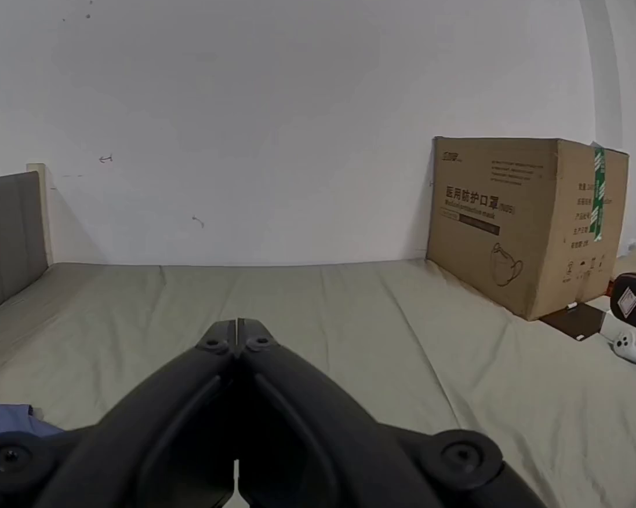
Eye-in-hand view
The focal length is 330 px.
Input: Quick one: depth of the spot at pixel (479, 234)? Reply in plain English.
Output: From the viewpoint of this photo, the spot at pixel (479, 234) is 1064 millimetres away.
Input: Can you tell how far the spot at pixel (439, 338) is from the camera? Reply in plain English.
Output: The camera's distance to the spot at pixel (439, 338) comes out to 773 millimetres.
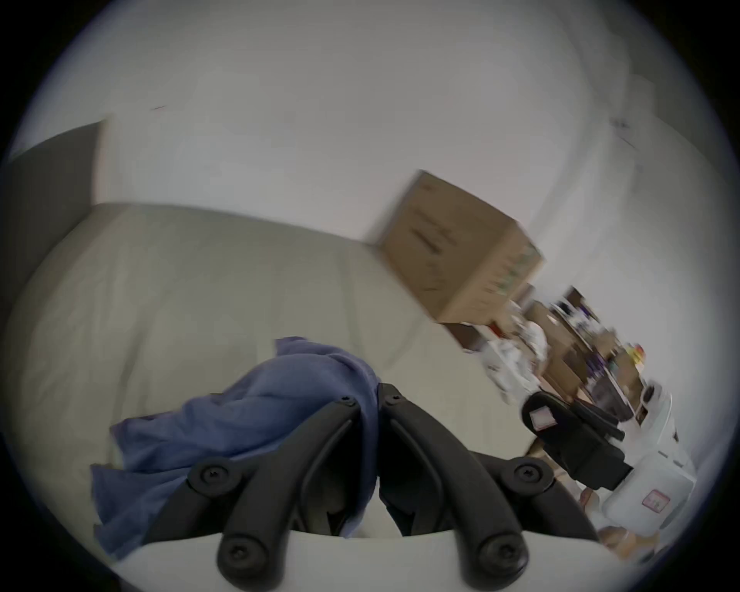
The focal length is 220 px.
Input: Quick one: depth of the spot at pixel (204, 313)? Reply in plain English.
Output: From the viewpoint of this photo, the spot at pixel (204, 313) is 381 millimetres away.
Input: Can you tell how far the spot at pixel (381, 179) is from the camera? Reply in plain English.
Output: The camera's distance to the spot at pixel (381, 179) comes out to 951 millimetres.
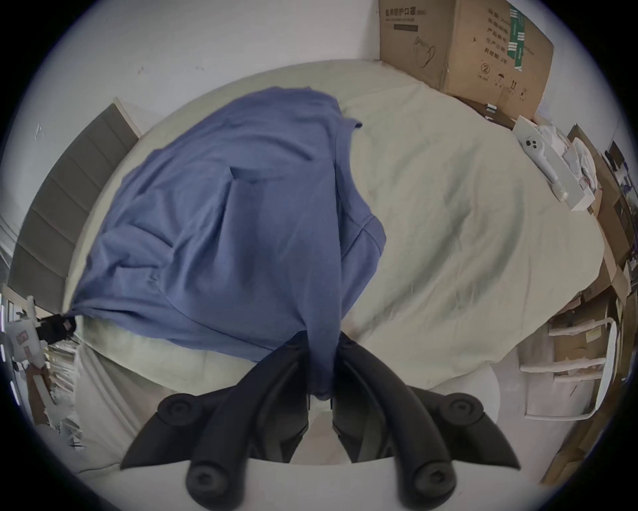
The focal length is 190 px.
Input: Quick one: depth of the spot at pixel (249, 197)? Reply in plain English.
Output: From the viewpoint of this photo, the spot at pixel (249, 197) is 187 millimetres away.
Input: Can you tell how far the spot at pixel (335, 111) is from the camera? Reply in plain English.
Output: The camera's distance to the spot at pixel (335, 111) comes out to 246 millimetres.
